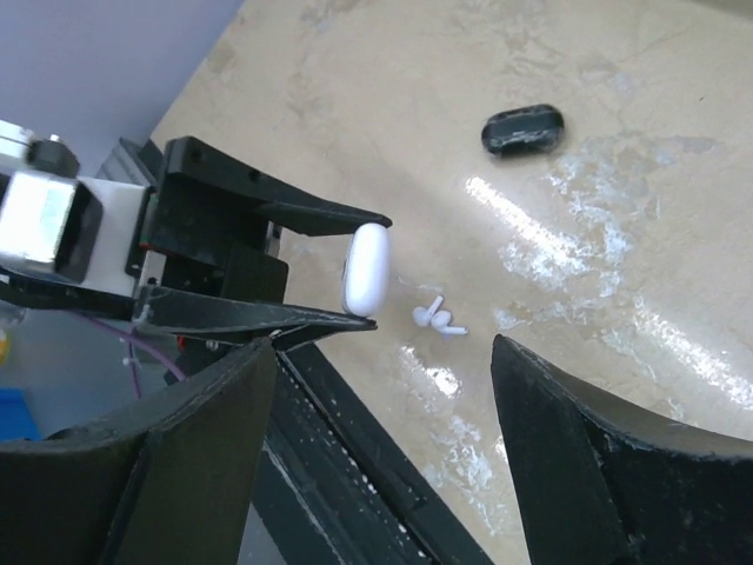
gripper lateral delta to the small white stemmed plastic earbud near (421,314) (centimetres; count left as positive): -3.2
